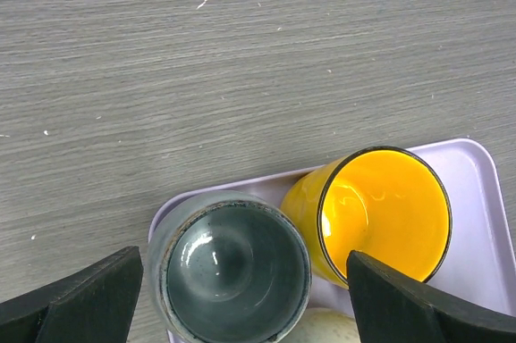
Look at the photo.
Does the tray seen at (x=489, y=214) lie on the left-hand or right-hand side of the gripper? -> Right.
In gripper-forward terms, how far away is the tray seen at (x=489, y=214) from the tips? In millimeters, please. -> 124 mm.
